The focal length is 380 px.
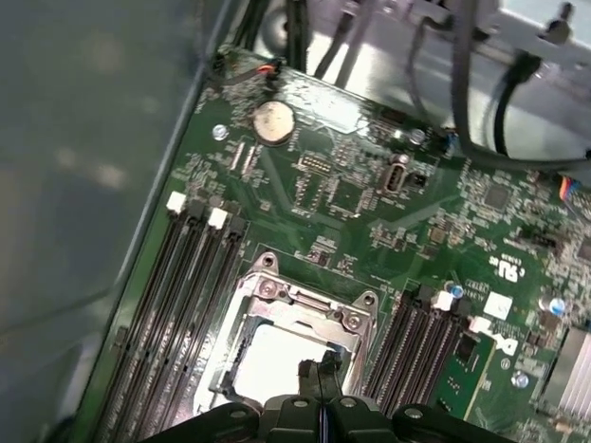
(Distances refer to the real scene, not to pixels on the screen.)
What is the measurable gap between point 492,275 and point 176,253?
0.166m

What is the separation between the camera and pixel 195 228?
0.183 meters

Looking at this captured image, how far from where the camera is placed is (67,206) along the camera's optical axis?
4.62 inches

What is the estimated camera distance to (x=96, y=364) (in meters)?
0.191

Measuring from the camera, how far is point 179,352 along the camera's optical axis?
7.54 inches

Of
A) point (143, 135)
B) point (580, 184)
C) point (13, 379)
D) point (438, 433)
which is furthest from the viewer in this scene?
point (580, 184)

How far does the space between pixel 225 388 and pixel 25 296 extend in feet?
0.358

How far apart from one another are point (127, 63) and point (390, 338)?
0.169 meters

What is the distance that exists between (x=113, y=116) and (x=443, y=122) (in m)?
0.168

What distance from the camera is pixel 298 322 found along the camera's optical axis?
0.188 meters

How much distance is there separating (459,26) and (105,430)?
241mm

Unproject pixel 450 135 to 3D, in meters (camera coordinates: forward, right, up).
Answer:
(0.175, 0.072, 0.040)

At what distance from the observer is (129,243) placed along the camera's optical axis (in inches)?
7.16

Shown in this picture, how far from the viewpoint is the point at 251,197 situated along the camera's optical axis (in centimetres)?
19.3

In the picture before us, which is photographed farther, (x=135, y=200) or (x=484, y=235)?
(x=484, y=235)

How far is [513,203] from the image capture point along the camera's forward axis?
199mm

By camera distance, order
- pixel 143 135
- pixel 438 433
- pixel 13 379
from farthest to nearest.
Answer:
pixel 143 135, pixel 13 379, pixel 438 433

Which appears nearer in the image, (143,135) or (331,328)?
(143,135)

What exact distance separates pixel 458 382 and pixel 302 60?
18.3 centimetres

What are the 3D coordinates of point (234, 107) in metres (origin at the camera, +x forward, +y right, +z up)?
(0.193, -0.031, 0.058)

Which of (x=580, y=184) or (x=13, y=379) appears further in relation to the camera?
(x=580, y=184)

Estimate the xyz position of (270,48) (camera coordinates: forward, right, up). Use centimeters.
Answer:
(21.0, -1.4, 9.6)

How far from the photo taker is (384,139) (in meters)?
0.196
